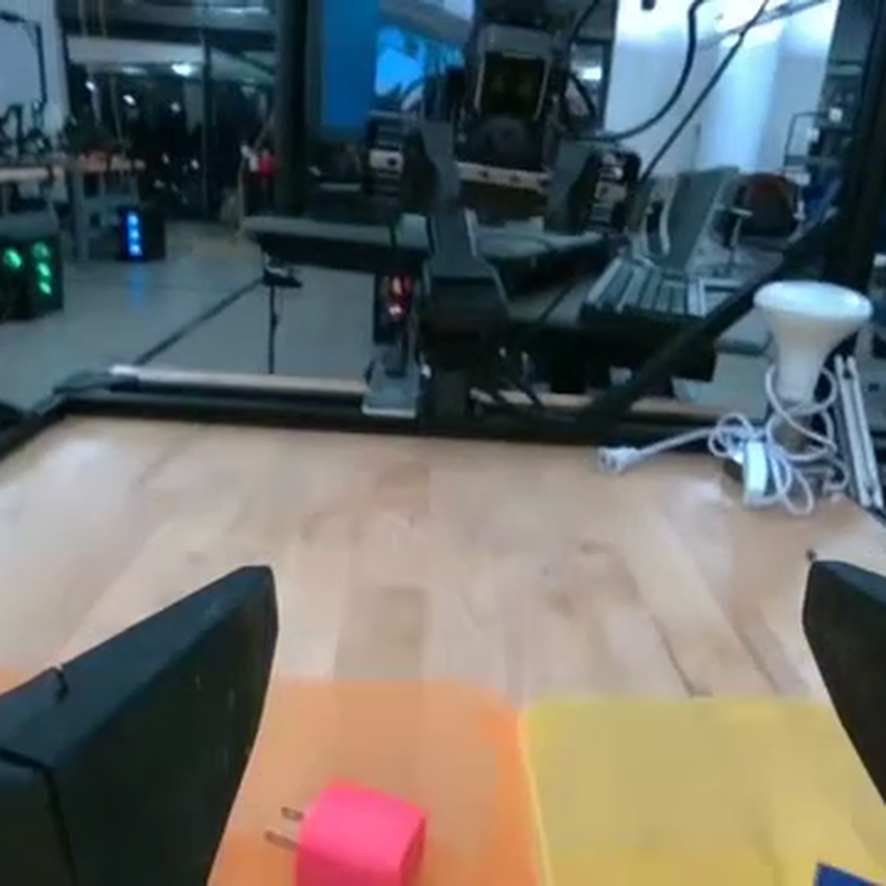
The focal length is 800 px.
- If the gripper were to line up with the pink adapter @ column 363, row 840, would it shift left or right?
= left
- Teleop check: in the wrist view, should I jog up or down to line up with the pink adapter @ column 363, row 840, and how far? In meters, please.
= 0.164 down
